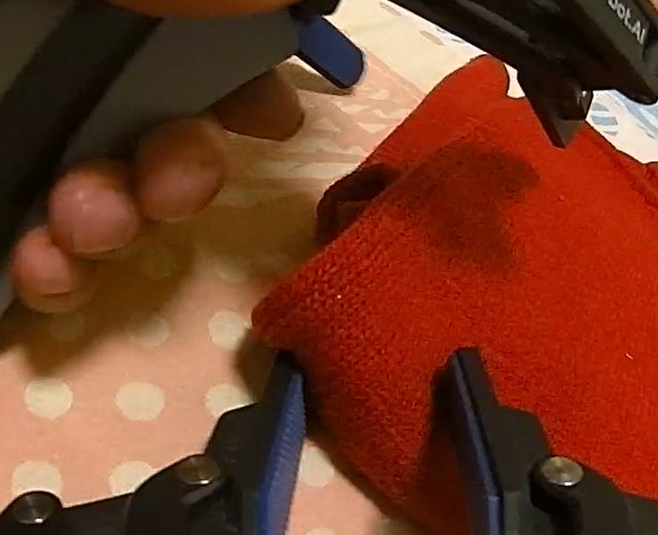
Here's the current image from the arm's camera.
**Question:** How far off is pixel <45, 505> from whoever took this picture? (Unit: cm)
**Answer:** 7.2

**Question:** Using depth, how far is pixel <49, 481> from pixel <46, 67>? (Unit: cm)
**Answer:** 7.0

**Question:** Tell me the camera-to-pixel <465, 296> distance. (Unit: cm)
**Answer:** 13.4

